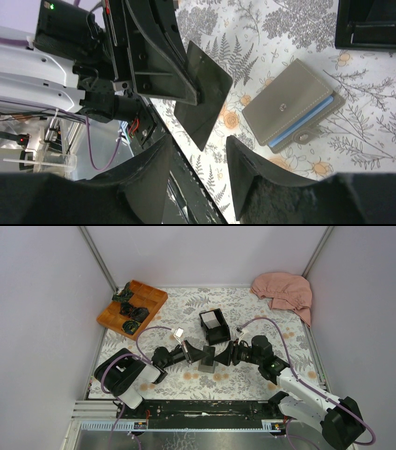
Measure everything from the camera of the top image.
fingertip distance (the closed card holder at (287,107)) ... 147 mm
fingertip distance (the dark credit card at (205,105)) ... 29 mm
